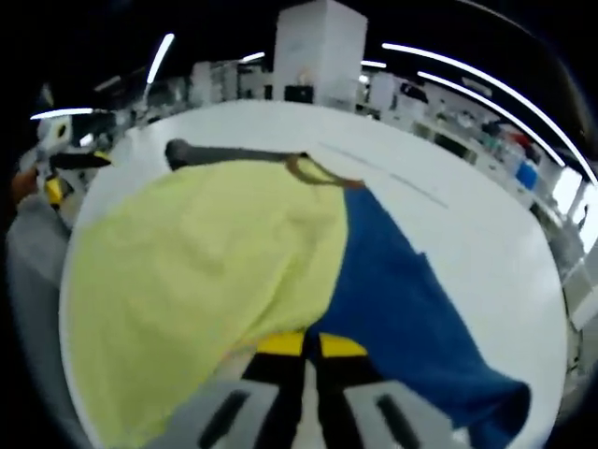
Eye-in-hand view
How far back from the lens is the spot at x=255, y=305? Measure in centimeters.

13.1

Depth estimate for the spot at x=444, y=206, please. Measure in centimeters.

25.7

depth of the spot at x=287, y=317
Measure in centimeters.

12.5

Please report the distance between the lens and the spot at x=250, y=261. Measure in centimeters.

15.6

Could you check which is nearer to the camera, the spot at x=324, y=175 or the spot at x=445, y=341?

spot at x=445, y=341

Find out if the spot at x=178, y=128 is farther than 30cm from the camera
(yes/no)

Yes.

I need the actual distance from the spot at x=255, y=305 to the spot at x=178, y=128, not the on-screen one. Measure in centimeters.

84.0

